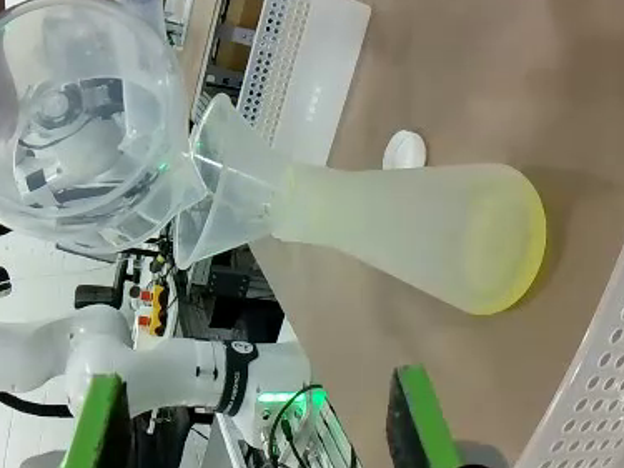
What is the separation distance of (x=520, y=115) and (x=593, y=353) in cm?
22.3

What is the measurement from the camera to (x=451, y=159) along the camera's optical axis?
0.492m

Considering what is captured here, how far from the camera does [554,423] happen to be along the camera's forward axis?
25.3 centimetres

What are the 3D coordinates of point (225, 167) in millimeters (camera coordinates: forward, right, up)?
(315, -45, 35)

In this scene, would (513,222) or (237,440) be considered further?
(237,440)

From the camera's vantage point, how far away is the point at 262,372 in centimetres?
93.0

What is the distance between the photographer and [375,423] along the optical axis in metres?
0.530

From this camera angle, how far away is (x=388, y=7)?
24.71 inches

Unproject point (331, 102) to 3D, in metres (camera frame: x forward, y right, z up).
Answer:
(0.696, 0.025, 0.153)

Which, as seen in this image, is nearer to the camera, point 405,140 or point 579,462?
point 579,462

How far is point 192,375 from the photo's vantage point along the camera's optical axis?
2.922 feet

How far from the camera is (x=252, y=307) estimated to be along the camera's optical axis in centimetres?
239.6

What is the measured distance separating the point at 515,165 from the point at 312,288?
0.346 meters

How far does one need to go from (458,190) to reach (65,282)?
14.120ft

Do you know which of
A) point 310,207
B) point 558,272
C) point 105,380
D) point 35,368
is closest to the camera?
point 105,380

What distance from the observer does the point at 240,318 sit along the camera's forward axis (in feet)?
7.989

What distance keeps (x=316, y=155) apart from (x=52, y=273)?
399.9 cm

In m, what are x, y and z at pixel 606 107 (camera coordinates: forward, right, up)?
(0.341, 0.185, 0.077)

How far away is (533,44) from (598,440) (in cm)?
27.7

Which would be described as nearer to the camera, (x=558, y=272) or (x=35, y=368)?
(x=558, y=272)

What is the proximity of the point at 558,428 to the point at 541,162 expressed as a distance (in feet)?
0.652

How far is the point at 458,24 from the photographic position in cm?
50.2

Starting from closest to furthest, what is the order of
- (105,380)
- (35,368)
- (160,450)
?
(105,380) < (35,368) < (160,450)
